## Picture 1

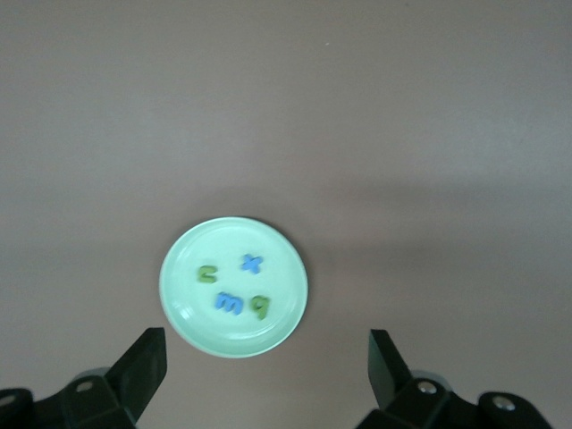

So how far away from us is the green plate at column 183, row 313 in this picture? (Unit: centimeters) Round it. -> Approx. 49 cm.
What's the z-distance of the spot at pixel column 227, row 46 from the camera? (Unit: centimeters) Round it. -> Approx. 45 cm.
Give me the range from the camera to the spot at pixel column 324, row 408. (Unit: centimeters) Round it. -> Approx. 52 cm.
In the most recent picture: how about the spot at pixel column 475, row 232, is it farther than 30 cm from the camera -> Yep.
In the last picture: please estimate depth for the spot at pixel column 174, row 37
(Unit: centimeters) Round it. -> Approx. 45 cm.
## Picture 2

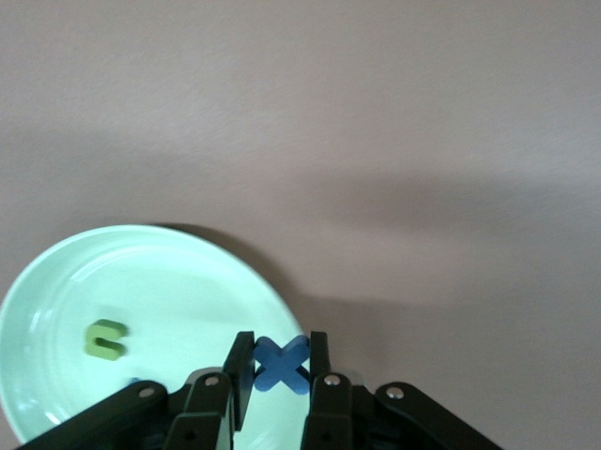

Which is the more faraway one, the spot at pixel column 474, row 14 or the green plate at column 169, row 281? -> The green plate at column 169, row 281.
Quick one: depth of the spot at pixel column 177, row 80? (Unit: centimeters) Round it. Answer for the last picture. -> Approx. 21 cm.
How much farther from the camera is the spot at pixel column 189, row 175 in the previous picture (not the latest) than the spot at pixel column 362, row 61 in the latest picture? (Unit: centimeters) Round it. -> 28 cm.
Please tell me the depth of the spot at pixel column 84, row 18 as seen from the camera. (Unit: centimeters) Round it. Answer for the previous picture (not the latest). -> Approx. 44 cm.
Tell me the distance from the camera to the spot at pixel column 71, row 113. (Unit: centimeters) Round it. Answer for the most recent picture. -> Approx. 22 cm.
